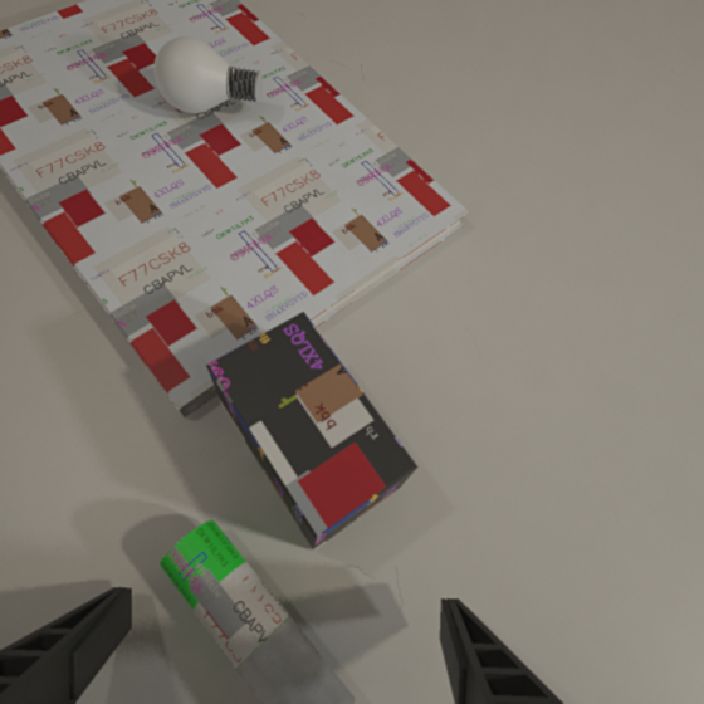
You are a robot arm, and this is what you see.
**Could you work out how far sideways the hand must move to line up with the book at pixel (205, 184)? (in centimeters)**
My estimate is 4.6 cm to the left.

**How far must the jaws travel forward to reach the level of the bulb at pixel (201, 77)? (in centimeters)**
Close to 7.7 cm.

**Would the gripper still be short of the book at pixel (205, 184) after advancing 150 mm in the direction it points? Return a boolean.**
False

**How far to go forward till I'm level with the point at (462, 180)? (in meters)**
0.111 m along the approach axis.

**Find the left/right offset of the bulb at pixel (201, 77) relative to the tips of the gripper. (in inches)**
Close to 1.8 in to the left.

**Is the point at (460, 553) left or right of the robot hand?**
Right, that's it.

